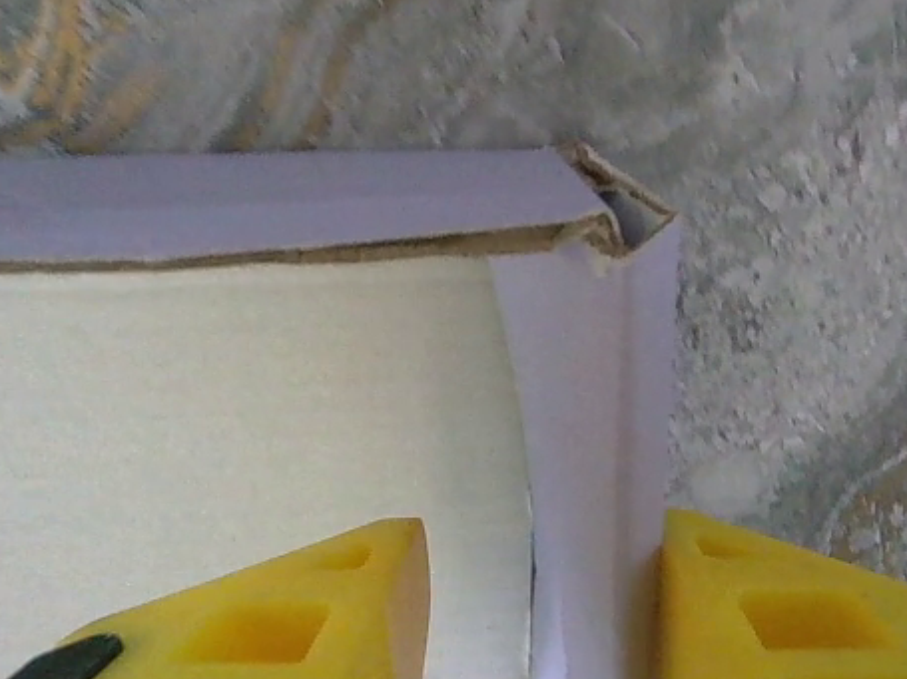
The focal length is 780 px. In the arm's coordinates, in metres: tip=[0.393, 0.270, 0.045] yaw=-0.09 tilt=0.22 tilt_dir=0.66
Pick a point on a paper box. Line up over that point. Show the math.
Paper box: at (176, 369)
Going straight down, the gripper lands at: (515, 475)
Offset right in the picture ≈ -0.046 m
Offset up in the picture ≈ 0.016 m
Picture right, in the arm's axes = (cos(yaw), sin(yaw)) = (cos(-0.09), sin(-0.09)) = (0.996, -0.090)
Picture up, in the arm's axes = (-sin(yaw), cos(yaw)) = (0.090, 0.996)
Move = offset right · picture right + offset up · picture up = -0.046 · (0.996, -0.090) + 0.016 · (0.090, 0.996) = (-0.044, 0.020) m
Target = tip + move = (0.393, 0.270) + (-0.044, 0.020) = (0.349, 0.290) m
Length of the move = √((-0.044)² + 0.020²) = 0.048 m
Lined up before moving (within 0.02 m)? 0.048 ≥ 0.02, so no
